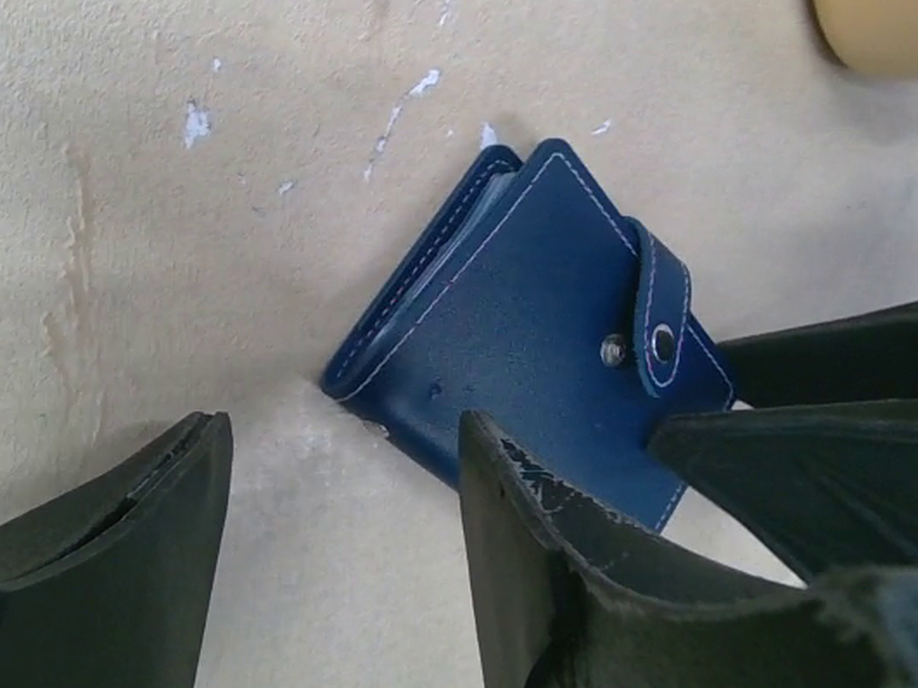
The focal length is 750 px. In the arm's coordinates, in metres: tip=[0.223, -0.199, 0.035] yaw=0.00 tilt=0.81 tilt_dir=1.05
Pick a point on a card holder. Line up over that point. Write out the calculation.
Card holder: pixel (529, 325)
Spot straight below the gripper: (297, 398)
Gap right in the image ≈ 0.054 m
Gap up in the image ≈ 0.015 m
Image right, in the arm's axes = (cos(yaw), sin(yaw)) = (cos(0.00), sin(0.00)) = (1.000, 0.000)
Image up, in the arm's axes = (-sin(yaw), cos(yaw)) = (0.000, 1.000)
Move = gap right × image right + gap up × image up = 0.054 × (1.000, 0.000) + 0.015 × (0.000, 1.000) = (0.054, 0.015) m
Goal = tip + move = (0.223, -0.199) + (0.054, 0.015) = (0.277, -0.184) m
Length of the move = √(0.054² + 0.015²) = 0.056 m
Already lined up (within 0.02 m)? 0.056 ≥ 0.02, so no
